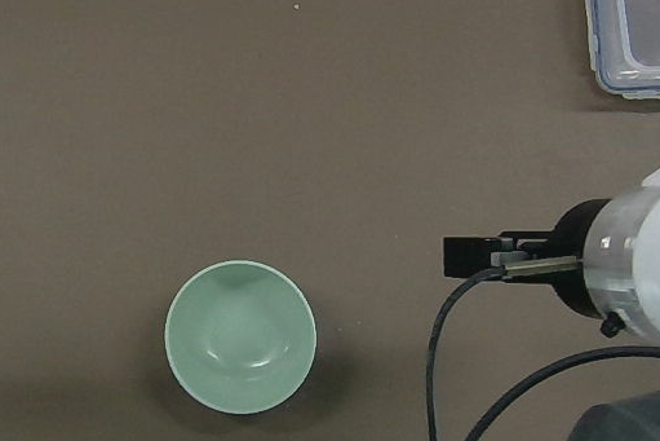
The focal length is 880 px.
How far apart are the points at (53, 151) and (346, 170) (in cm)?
29.0
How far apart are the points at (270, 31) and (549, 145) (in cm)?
29.9
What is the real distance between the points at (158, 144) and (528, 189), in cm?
36.6
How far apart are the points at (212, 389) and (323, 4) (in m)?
0.397
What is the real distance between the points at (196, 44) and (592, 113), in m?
0.399
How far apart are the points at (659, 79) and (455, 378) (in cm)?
35.6
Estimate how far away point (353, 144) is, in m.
0.872
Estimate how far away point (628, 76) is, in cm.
86.0
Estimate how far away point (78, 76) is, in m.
0.879
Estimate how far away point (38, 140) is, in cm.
87.7
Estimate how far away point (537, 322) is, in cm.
84.9
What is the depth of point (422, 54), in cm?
88.1
